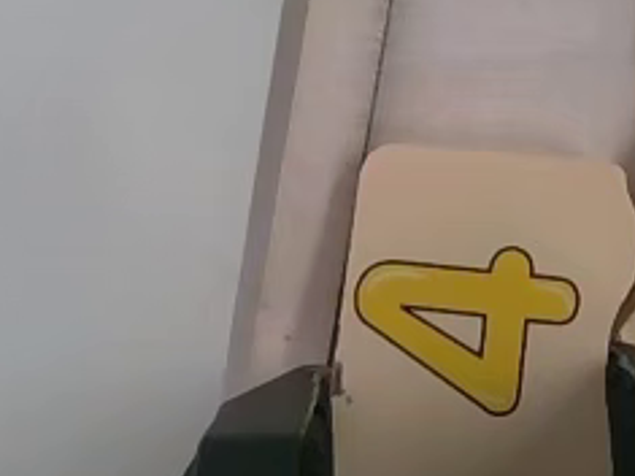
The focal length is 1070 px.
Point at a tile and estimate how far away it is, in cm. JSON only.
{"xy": [490, 279], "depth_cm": 10.4}
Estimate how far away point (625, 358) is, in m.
0.098
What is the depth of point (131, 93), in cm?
11.4
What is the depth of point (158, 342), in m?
0.116
